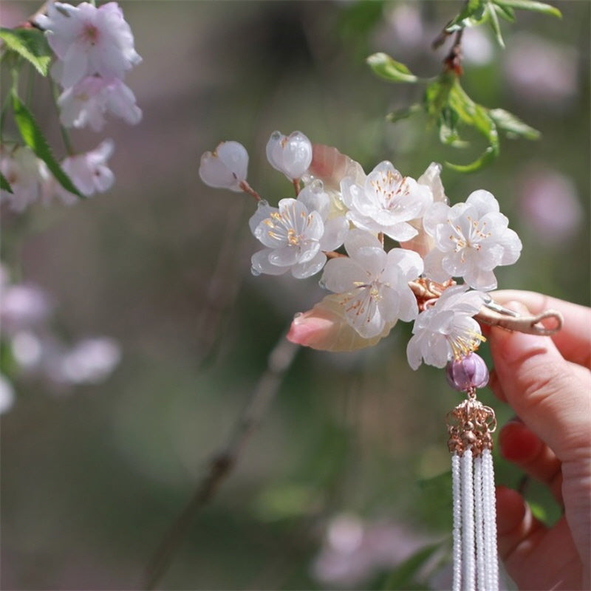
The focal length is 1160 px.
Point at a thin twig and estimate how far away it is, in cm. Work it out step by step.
Location: (223, 458)
Opposite edges: (145, 586), (292, 343)
Size in pixels = sqrt((292 - 145)^2 + (586 - 343)^2) = 284 px
True size: about 11.2 cm
Distance from the camera = focal length * true size / size in pixels = 1160 * 11.2 / 284 = 45.7 cm
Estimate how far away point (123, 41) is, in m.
0.30
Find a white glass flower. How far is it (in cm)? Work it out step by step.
Location: (373, 283)
Opposite edges: (349, 232), (393, 324)
Size in pixels = sqrt((393 - 349)^2 + (324 - 232)^2) = 102 px
True size: about 2.5 cm
Distance from the camera = focal length * true size / size in pixels = 1160 * 2.5 / 102 = 28.4 cm
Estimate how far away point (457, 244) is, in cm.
28.6
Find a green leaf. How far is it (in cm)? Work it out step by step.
Location: (39, 143)
Opposite edges: (12, 92), (80, 198)
Size in pixels = sqrt((80 - 12)^2 + (198 - 92)^2) = 126 px
True size: about 3.3 cm
Distance from the camera = focal length * true size / size in pixels = 1160 * 3.3 / 126 = 30.4 cm
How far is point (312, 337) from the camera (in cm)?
29.2
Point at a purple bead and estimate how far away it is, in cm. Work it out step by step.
Location: (467, 372)
Opposite edges: (447, 377), (487, 369)
Size in pixels = sqrt((487 - 447)^2 + (377 - 369)^2) = 41 px
True size: about 1.0 cm
Distance from the camera = focal length * true size / size in pixels = 1160 * 1.0 / 41 = 28.3 cm
